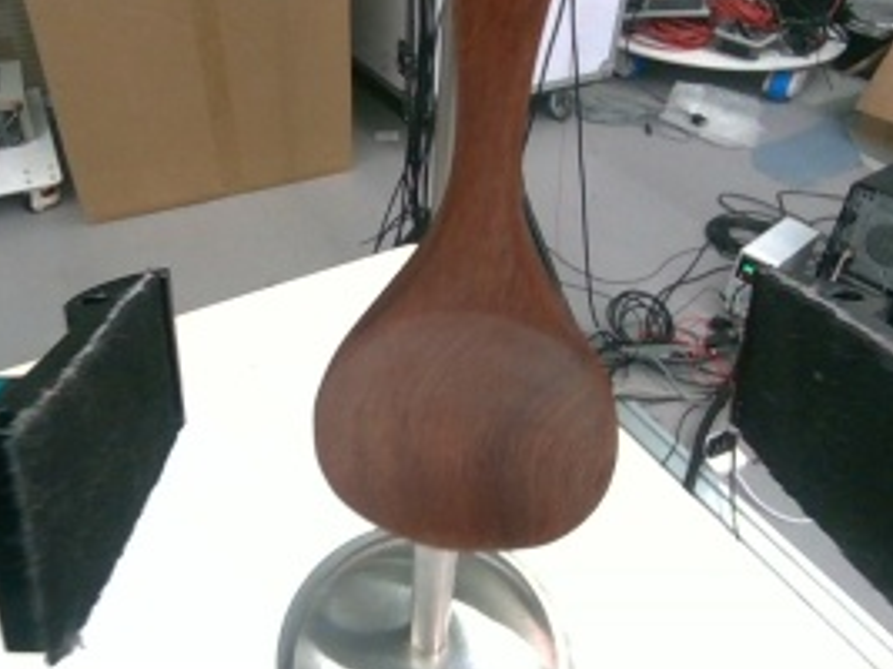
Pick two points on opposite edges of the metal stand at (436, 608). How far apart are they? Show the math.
Physical size ≈ 13.2 cm
Edge pixels: (292, 608), (546, 608)
Apparent size = 546 − 292 = 254 px
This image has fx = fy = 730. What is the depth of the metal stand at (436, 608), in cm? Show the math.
Depth = focal length × physical size ÷ apparent size = 730 × 13.2 ÷ 254 = 37.9 cm
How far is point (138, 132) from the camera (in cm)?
174.7
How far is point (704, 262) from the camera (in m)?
1.761
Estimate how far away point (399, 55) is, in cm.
213.8
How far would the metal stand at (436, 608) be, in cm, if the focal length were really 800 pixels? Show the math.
Depth = focal length × physical size ÷ apparent size = 800 × 13.2 ÷ 254 = 41.6 cm
